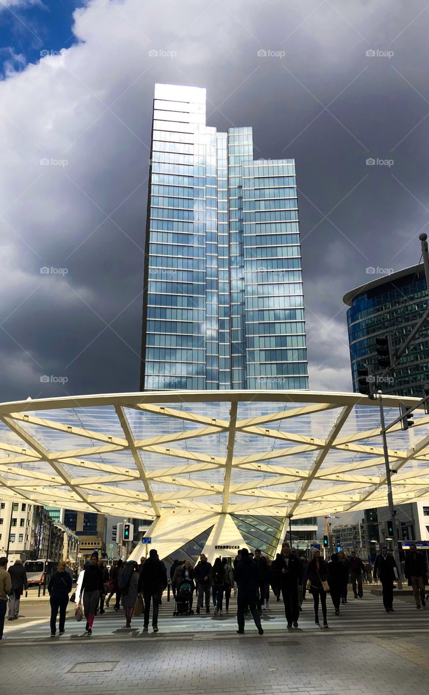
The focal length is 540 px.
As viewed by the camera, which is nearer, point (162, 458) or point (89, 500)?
point (162, 458)

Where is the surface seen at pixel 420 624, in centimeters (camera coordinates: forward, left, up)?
(1166, -447, -602)

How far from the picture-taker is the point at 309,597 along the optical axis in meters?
23.4

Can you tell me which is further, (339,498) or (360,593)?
(339,498)

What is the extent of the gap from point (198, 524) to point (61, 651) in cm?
3211

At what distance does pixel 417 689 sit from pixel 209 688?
236 centimetres

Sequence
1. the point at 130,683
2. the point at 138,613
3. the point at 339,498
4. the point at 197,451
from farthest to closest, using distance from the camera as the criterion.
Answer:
the point at 339,498
the point at 197,451
the point at 138,613
the point at 130,683

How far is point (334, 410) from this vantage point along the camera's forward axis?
71.4 feet

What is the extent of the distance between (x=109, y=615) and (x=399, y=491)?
26.4 metres

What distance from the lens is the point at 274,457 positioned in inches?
1069

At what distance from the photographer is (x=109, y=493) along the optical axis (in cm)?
3619

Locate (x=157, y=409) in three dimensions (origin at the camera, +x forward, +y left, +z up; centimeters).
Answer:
(2112, 223, -245)

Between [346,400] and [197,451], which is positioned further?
[197,451]

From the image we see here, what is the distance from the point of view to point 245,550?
37.0 feet

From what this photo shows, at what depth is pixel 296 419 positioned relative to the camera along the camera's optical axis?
2283 centimetres

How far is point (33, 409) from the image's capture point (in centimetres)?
2047

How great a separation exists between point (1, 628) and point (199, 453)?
1784 centimetres

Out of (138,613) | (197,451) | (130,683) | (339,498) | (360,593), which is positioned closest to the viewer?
(130,683)

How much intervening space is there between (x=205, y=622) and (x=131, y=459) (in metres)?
15.4

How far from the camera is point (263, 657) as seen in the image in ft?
26.7

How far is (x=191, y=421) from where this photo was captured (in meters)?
22.4

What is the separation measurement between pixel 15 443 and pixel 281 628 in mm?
17505

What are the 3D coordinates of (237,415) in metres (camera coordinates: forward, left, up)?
(21.80, -0.92, -2.75)
